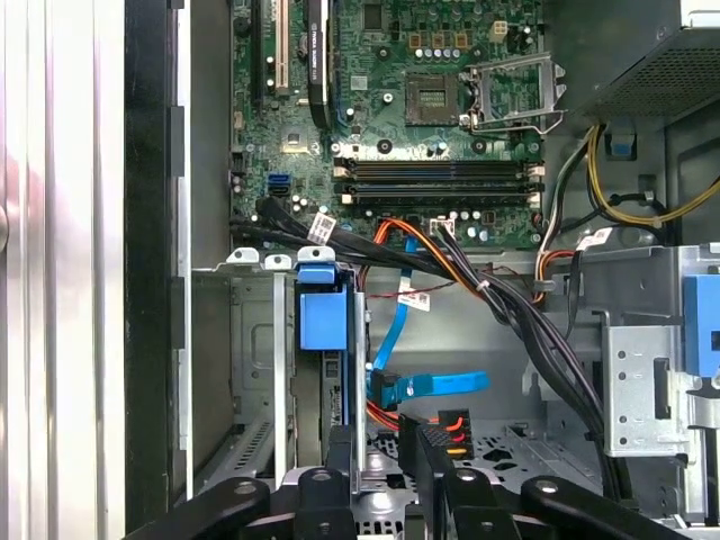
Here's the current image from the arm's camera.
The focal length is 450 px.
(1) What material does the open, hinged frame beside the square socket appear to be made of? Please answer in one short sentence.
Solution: It appears to be made of metal.
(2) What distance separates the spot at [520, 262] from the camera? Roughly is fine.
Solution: 361 mm.
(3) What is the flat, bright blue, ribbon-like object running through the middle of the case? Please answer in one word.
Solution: Cable
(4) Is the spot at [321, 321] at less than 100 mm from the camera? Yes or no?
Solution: No.
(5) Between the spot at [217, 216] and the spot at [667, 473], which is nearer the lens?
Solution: The spot at [667, 473].
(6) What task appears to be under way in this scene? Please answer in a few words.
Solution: Servicing a desktop computer
